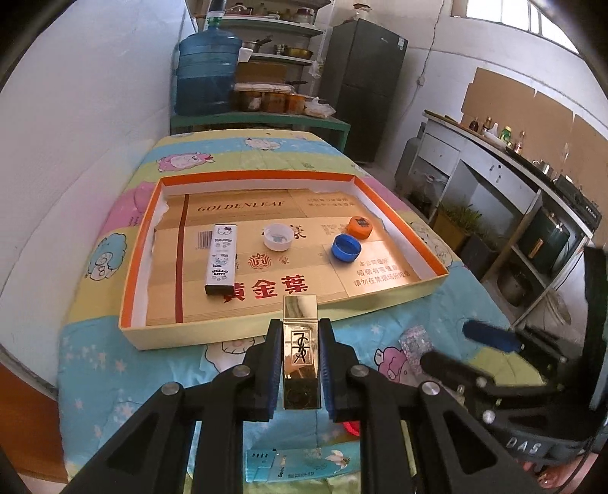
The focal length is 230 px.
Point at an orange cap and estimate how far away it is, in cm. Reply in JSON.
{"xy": [357, 227], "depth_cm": 27.0}
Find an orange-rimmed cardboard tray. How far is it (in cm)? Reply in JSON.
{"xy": [167, 309], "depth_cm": 16.7}
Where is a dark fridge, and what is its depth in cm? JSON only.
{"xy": [347, 72], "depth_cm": 141.6}
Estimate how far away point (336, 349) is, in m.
0.095
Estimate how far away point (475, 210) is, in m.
1.208
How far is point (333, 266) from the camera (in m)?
0.235
